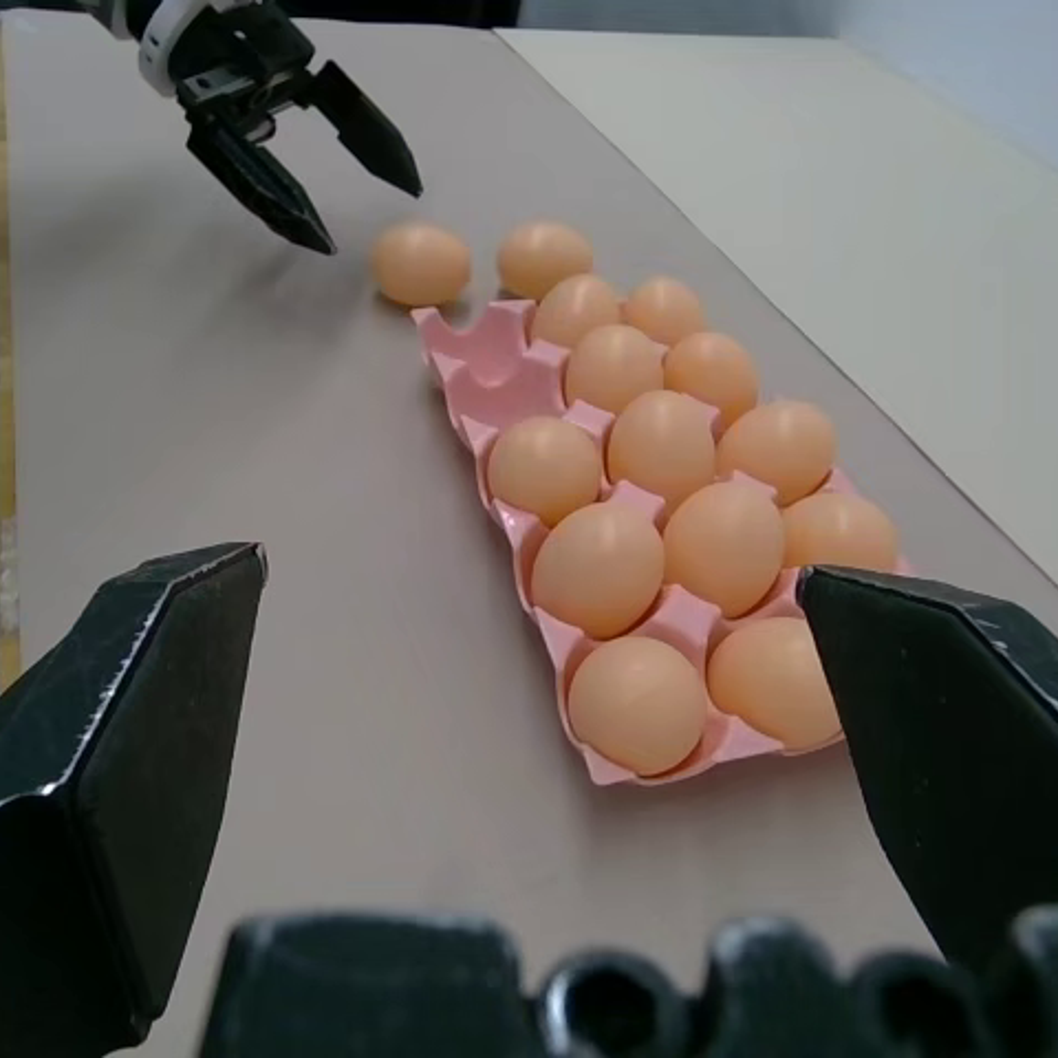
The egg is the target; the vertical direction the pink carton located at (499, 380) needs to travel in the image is down.
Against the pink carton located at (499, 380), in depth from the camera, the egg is closer.
